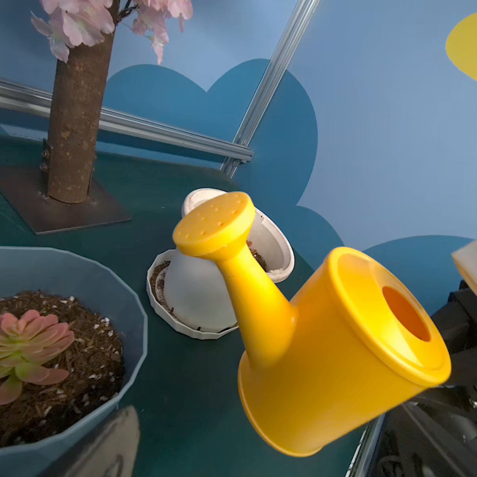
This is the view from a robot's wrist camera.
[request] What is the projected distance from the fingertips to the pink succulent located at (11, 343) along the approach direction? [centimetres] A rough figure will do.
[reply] 7 cm
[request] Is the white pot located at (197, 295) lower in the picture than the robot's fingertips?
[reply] no
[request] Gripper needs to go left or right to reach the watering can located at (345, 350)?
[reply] right
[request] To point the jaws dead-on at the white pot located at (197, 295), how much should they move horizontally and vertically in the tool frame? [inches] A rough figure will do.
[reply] 4 in left and 4 in down
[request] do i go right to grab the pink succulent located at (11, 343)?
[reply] no
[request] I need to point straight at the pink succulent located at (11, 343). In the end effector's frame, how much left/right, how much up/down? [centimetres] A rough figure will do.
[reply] 17 cm left and 4 cm down
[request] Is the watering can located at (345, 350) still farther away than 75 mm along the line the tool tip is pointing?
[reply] no
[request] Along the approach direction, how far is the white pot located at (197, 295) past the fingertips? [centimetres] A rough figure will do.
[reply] 22 cm
